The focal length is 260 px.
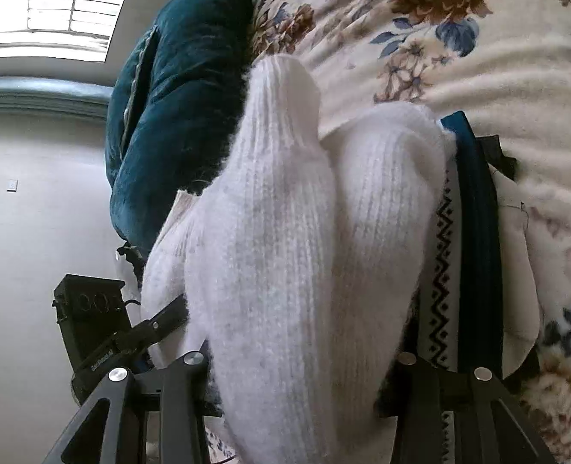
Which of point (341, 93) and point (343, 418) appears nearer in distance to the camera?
point (343, 418)

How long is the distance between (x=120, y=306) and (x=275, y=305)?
243 mm

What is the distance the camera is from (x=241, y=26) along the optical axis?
1.492 feet

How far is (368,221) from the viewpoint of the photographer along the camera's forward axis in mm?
72

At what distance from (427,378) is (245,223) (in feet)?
0.233

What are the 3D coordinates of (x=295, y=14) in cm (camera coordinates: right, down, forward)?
(1.2, -36.7, 32.5)

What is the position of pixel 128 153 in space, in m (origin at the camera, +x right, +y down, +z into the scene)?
(-0.267, -0.133, 0.369)

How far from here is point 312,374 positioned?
5.7 cm

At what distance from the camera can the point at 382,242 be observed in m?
0.071

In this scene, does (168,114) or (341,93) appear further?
(168,114)

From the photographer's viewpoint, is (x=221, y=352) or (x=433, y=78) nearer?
(x=221, y=352)

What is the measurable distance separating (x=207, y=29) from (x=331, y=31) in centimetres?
29.3

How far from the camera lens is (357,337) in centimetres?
6.7

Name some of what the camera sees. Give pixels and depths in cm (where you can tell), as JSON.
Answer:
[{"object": "zigzag-trimmed band", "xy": [442, 280]}, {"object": "teal cushion", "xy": [173, 99], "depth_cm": 36.5}]

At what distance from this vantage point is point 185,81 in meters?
0.373

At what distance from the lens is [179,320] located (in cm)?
15.8

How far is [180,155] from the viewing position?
1.180 feet
